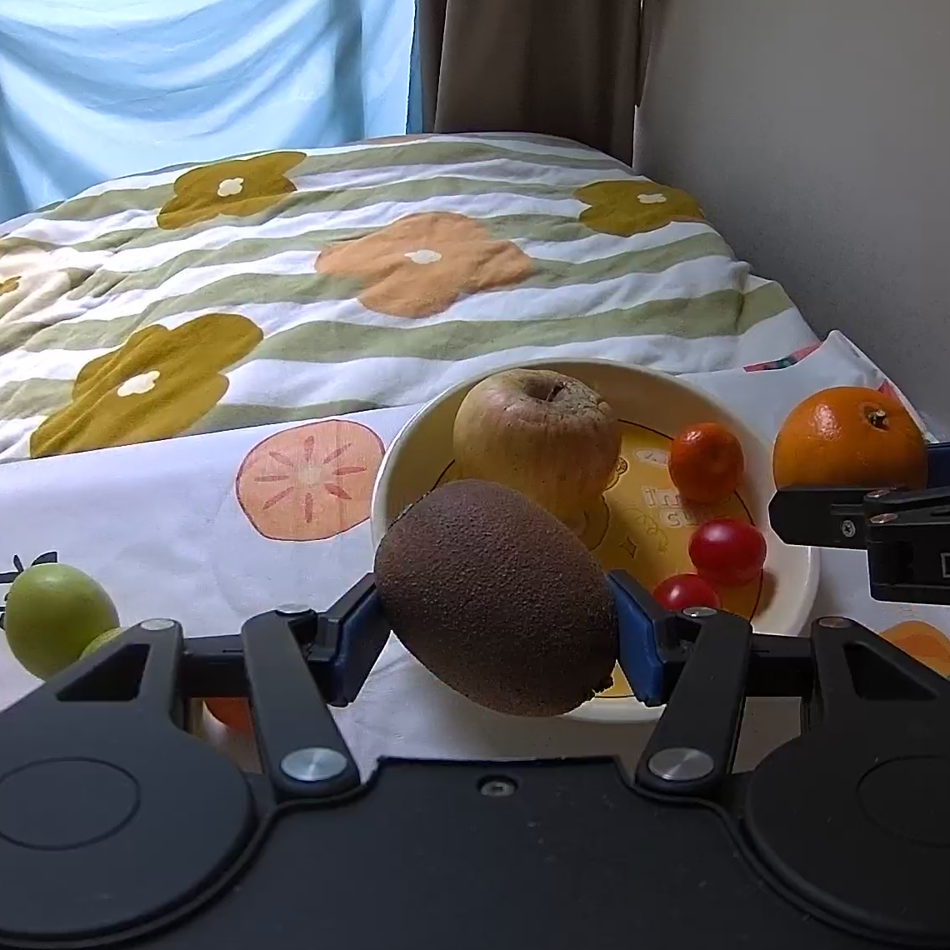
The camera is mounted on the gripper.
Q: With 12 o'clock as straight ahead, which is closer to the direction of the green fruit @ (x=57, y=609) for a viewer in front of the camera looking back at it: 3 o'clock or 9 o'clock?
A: 3 o'clock.
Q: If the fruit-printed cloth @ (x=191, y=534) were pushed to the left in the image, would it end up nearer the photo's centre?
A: No.
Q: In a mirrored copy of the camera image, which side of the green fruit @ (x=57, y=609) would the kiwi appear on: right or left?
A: Left.
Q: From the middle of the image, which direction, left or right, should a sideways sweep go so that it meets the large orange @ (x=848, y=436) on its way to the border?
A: Right.
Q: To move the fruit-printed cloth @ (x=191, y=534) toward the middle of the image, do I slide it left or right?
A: Right.
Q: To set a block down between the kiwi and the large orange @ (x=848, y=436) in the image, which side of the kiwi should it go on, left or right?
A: Right.
